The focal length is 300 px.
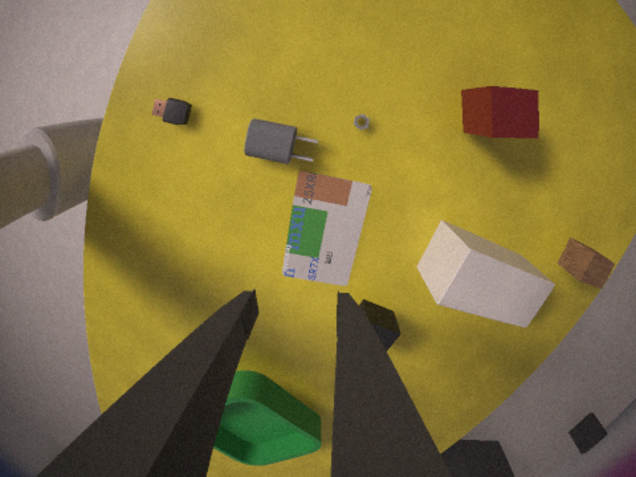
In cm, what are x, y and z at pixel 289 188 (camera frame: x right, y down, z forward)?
(-2.1, -3.6, 21.5)

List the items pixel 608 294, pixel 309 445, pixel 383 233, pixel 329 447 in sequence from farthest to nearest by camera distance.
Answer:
pixel 608 294, pixel 329 447, pixel 309 445, pixel 383 233

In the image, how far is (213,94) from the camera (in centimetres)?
18.9

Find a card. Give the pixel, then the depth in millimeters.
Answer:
(325, 228), 225 millimeters

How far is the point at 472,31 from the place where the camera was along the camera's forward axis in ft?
0.527

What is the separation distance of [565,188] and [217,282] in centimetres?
32.2

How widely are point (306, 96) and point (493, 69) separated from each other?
141 millimetres

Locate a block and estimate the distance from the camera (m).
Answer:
(482,277), 0.177 m

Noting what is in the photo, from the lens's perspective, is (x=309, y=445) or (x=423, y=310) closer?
(x=423, y=310)

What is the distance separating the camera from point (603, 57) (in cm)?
14.7

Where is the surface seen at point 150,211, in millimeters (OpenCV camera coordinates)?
(-141, -22, 224)

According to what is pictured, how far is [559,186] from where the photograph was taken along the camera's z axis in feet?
0.661

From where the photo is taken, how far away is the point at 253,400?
257 mm

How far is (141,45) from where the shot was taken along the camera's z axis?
17.2 cm

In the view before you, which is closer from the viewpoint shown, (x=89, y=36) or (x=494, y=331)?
(x=494, y=331)

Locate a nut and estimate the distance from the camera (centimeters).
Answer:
[357, 121], 18.9 centimeters

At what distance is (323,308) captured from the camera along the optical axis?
0.834 ft

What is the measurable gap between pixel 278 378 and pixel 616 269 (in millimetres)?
1847

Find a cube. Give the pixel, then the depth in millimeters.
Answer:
[382,322], 228 millimeters

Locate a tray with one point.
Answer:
[261,431]

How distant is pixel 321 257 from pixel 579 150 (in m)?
0.252

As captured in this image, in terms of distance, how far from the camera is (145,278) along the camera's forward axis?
0.250 m

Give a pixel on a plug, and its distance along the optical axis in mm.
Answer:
(273, 141), 185 mm
